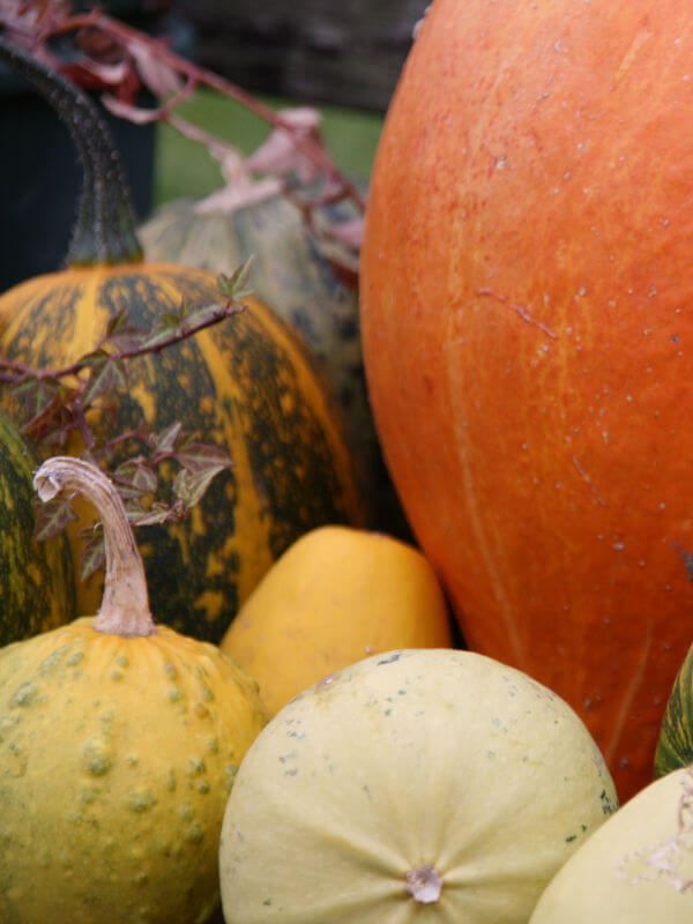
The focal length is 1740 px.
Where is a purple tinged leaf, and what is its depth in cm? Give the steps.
Position in the image: (202, 457)
Endpoints: (173, 454), (232, 460)
Size in pixels = sqrt((232 - 173)^2 + (460 - 454)^2) = 59 px
Real size: about 2.2 cm
Distance from the camera = focal length * real size / size in pixels = 1740 * 2.2 / 59 = 64.9 cm
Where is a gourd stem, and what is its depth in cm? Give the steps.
Position in the image: (117, 544)
Endpoints: (68, 456), (144, 634)
Size in pixels = sqrt((144 - 68)^2 + (634 - 456)^2) = 194 px
Real size: about 6.6 cm
Distance from the camera = focal length * real size / size in pixels = 1740 * 6.6 / 194 = 59.2 cm
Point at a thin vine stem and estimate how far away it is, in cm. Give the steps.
Position in the image: (195, 82)
Endpoints: (15, 27), (362, 196)
Size in pixels = sqrt((362 - 15)^2 + (196 - 27)^2) = 386 px
Real size: about 19.0 cm
Distance from the camera = focal length * real size / size in pixels = 1740 * 19.0 / 386 = 85.6 cm
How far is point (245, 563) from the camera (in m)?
0.715
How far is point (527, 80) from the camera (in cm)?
63.4
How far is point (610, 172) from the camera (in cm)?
61.2
